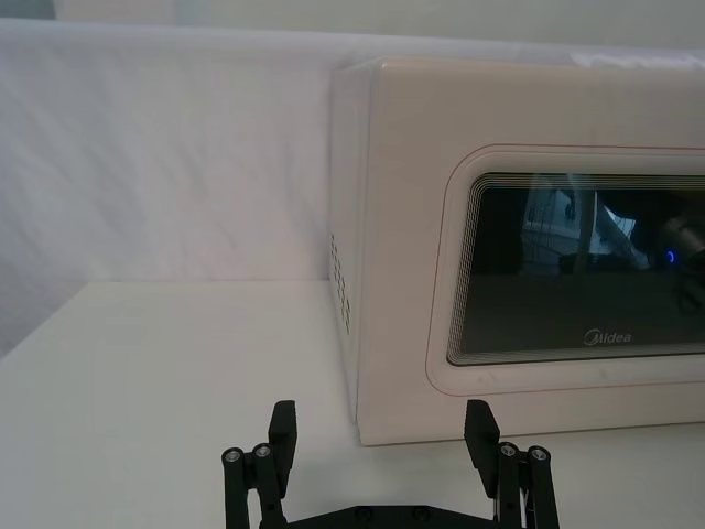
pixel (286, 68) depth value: 46.9 centimeters
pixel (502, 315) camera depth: 27.0 centimeters
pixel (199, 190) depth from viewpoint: 51.5 centimeters
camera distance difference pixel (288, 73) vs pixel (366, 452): 16.6 centimeters
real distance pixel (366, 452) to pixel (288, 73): 38.6 centimeters
